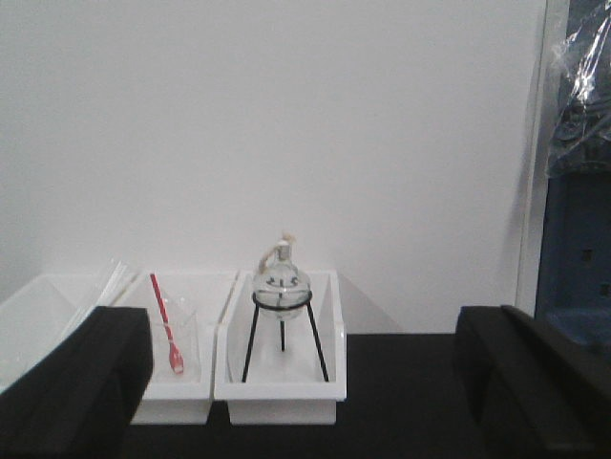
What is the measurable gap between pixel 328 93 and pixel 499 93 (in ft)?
0.81

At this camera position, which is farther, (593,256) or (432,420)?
(593,256)

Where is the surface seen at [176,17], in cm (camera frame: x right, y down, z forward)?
(-17.8, -27.4, 66.4)

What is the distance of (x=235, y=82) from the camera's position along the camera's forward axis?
0.69 meters

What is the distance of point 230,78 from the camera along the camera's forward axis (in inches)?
26.96

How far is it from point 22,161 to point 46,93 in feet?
0.37

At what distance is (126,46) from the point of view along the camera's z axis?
2.214 ft

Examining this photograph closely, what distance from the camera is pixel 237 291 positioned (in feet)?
2.25

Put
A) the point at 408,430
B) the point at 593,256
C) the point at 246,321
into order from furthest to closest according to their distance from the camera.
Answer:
the point at 593,256
the point at 246,321
the point at 408,430

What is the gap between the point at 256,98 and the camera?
2.270 ft

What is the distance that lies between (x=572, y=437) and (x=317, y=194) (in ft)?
2.17

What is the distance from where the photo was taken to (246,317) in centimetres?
67.1

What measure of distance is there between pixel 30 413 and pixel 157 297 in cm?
63.5

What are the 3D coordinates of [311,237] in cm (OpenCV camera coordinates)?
(1.2, 3.7, 74.8)

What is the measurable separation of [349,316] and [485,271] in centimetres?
22.9

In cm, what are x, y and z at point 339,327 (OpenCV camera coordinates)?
(4.3, 13.9, 57.8)

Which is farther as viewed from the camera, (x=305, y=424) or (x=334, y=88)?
(x=334, y=88)

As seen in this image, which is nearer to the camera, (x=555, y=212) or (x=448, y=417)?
(x=448, y=417)

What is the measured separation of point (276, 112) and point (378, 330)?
1.283 feet

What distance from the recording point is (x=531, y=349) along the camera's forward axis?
0.314ft

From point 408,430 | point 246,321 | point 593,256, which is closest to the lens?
point 408,430

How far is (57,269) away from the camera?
767mm

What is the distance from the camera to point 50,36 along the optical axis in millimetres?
672
